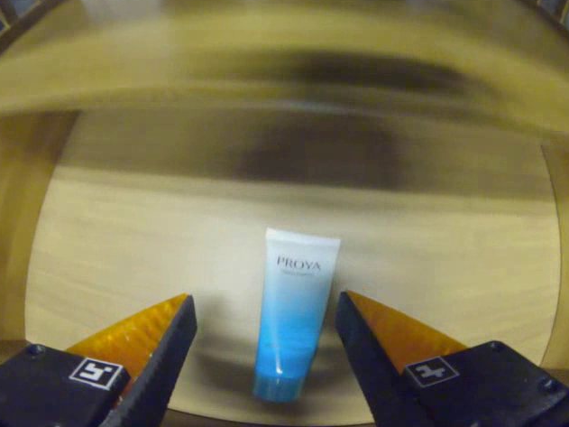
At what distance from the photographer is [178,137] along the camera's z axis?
0.221 m

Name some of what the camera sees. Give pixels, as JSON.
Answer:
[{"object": "tube", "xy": [293, 312]}]

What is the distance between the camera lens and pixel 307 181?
20.9 cm

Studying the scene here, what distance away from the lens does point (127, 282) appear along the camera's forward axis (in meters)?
0.184

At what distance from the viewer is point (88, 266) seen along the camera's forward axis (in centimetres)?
18.6

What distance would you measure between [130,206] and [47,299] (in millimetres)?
129

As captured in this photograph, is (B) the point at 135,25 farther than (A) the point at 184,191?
No

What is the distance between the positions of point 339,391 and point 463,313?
11.0cm

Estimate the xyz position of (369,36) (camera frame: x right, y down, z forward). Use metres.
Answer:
(0.038, -0.086, 0.099)

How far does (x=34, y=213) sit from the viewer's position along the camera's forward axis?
0.189 meters

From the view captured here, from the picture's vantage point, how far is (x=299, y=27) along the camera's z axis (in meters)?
0.100

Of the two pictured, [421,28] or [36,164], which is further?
[36,164]

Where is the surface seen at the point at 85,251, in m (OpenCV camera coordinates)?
(-0.157, 0.039, 0.190)

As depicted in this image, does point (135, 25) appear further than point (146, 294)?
No

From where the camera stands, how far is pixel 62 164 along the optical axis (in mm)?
212

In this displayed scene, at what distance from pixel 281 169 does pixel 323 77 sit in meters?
0.124

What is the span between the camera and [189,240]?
19.6 cm

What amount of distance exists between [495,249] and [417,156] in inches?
4.47
